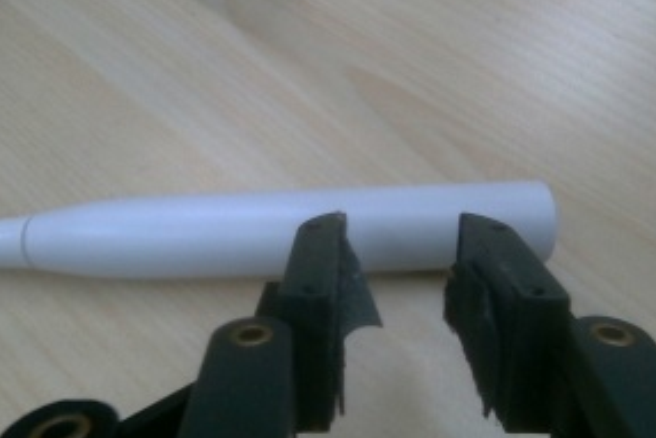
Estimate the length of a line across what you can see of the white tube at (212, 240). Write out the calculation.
Physical size ≈ 2.4 cm
Opposite edges: (211, 195), (214, 275)
Size in pixels = √((214 - 211)² + (275 - 195)²) = 80 px
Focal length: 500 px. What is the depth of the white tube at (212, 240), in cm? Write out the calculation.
Distance = focal length · physical size / size in pixels = 500 · 2.4 / 80 = 15.0 cm
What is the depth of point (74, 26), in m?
0.203
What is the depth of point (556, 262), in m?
0.161
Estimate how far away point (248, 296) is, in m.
0.154
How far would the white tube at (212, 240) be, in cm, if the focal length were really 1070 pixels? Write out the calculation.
Distance = focal length · physical size / size in pixels = 1070 · 2.4 / 80 = 32.1 cm
